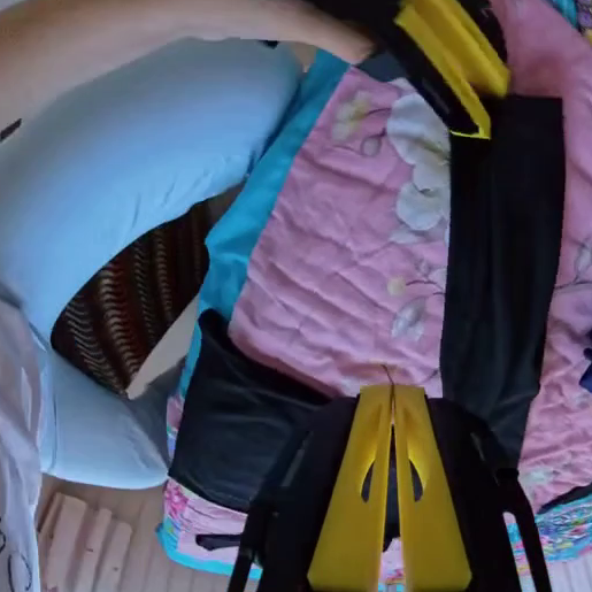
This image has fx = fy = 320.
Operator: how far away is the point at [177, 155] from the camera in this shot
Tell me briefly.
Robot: It's about 27.2 centimetres away.
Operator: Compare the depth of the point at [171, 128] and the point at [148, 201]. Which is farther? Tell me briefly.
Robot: Farther: the point at [148, 201]
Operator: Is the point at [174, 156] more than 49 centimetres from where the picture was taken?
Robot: No.
